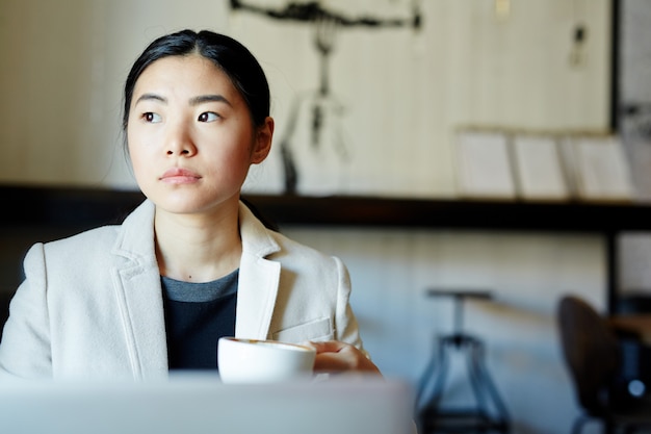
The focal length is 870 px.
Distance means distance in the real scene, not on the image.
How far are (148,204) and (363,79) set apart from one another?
3.06m

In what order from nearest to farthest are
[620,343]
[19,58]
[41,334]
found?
[41,334] < [620,343] < [19,58]

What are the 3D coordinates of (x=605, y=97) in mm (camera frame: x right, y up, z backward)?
(1371, 585, -4242)

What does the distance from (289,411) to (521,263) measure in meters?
3.89

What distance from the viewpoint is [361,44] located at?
4.02 metres

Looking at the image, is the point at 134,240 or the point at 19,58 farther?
the point at 19,58

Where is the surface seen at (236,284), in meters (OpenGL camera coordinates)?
(-0.11, -0.08, -1.03)

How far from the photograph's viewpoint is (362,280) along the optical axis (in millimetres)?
4016

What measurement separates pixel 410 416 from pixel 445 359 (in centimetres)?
375

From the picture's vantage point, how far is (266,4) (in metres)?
3.93

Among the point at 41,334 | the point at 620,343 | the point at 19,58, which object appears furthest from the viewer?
the point at 19,58

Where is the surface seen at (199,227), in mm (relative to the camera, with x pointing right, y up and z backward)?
(-146, -12, -1002)

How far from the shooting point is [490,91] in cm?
413

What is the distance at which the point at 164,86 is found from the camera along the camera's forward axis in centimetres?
92

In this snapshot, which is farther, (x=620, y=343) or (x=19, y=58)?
(x=19, y=58)

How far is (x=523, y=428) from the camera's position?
4.18 metres

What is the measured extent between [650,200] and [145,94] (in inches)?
150

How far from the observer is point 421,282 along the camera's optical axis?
4078 millimetres

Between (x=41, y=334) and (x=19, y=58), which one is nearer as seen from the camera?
(x=41, y=334)

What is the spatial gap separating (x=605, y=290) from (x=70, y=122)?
2.64m

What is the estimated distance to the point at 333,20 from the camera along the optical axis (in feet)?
13.1

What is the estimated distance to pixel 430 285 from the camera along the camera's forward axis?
4.09m

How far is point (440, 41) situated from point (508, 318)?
1.37 meters
